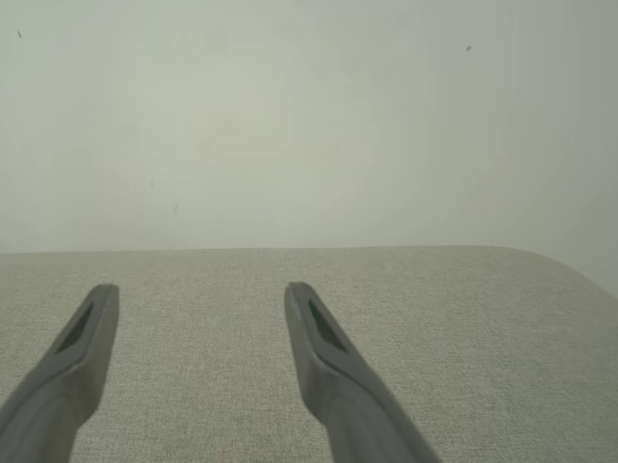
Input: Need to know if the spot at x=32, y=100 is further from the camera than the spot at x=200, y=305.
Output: Yep
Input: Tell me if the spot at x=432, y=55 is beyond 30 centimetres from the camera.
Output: Yep
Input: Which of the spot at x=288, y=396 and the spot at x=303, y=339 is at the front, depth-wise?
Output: The spot at x=303, y=339
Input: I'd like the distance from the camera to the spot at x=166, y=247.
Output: About 60.1 centimetres
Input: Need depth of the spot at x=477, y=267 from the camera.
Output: About 45.5 centimetres
